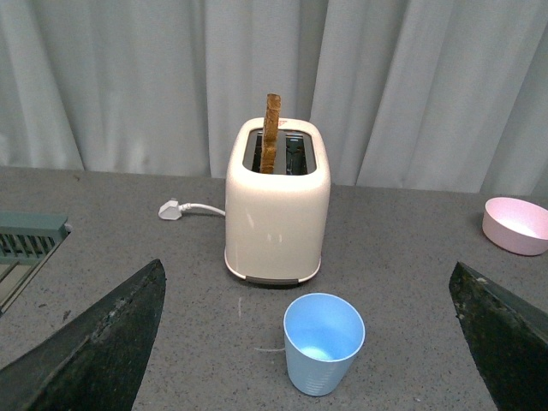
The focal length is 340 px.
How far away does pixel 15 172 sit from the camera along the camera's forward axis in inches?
27.68

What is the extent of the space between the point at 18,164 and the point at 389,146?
2.548ft

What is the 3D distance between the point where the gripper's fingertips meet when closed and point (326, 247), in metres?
0.46

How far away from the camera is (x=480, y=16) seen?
1.772 ft

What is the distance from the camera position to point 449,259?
544 millimetres

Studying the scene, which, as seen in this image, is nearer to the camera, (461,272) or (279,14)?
(461,272)

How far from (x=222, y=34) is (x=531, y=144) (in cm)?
62.6

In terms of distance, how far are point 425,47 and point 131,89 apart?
1.718ft

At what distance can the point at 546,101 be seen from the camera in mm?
622

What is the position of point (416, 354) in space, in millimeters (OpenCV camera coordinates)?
(169, 170, 400)

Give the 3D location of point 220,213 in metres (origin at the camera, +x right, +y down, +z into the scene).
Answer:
(-0.094, 0.005, 0.604)

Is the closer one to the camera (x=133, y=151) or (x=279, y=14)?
(x=279, y=14)

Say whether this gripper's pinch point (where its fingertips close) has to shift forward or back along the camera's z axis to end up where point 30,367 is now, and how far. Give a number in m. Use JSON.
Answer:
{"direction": "back", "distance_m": 0.041}

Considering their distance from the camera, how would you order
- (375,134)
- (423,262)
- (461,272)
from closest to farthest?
(461,272)
(423,262)
(375,134)

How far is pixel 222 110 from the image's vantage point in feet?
2.11

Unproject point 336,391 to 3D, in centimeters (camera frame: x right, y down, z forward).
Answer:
(6.7, 19.3, 36.3)

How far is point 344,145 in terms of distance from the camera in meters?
0.68

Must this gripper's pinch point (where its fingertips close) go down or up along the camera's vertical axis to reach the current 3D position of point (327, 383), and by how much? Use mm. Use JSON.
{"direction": "down", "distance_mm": 148}

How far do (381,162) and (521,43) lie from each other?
29.2cm

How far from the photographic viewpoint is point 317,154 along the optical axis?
0.45 m

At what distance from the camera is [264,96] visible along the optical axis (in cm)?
62.6

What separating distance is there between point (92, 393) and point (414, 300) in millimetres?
474

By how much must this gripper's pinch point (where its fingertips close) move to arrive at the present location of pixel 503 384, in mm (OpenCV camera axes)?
(44, 22, -23)

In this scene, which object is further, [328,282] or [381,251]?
[381,251]

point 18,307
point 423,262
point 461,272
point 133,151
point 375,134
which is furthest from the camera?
point 133,151

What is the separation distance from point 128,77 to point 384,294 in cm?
57.4

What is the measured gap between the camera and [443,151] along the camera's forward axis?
2.206ft
